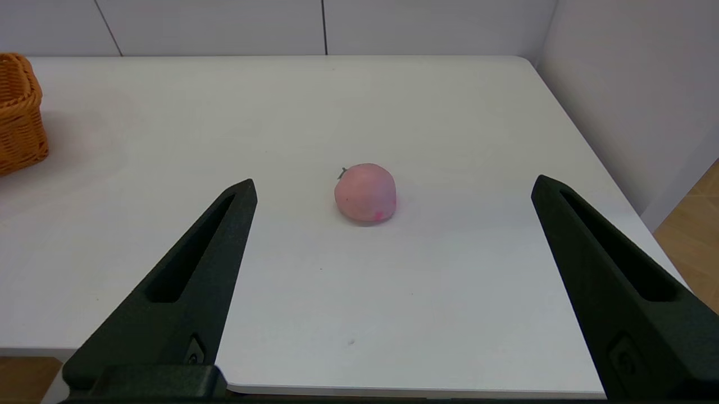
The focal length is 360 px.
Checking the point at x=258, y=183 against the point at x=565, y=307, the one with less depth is the point at x=565, y=307.
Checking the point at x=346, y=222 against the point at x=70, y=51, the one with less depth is the point at x=346, y=222.
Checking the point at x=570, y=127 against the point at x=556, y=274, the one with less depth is the point at x=556, y=274.
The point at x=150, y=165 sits 0.424 m from the camera.
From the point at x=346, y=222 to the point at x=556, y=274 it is 0.189 m.
